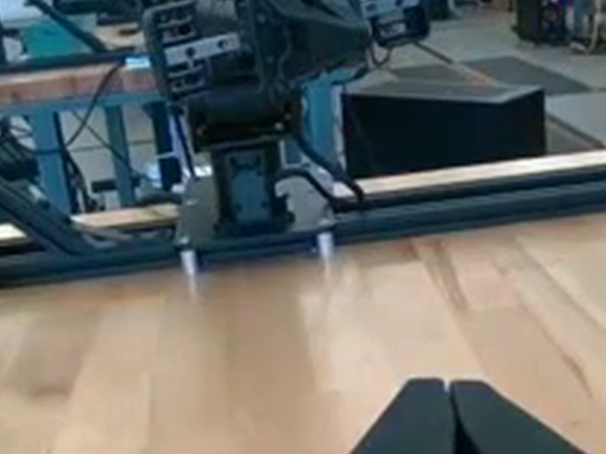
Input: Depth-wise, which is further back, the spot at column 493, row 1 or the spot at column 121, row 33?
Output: The spot at column 493, row 1.
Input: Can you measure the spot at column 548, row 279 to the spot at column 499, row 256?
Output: ~0.06m.
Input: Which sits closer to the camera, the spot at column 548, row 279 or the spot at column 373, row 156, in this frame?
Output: The spot at column 548, row 279.
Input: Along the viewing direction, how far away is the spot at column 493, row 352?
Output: ~0.55m.
